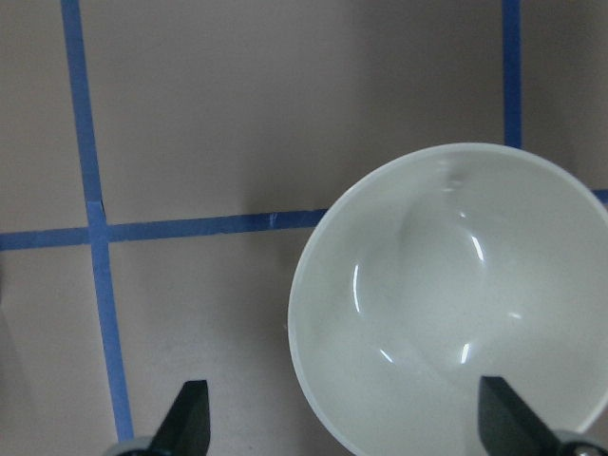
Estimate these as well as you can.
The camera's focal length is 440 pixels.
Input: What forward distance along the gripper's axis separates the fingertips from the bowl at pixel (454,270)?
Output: About 99 millimetres, forward only.
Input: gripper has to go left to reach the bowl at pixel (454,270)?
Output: No.
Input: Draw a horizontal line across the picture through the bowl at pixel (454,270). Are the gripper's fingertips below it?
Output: Yes.
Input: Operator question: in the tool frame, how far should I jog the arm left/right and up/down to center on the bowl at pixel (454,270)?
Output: Shift 72 millimetres right and 23 millimetres up.
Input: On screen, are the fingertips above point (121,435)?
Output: Yes.
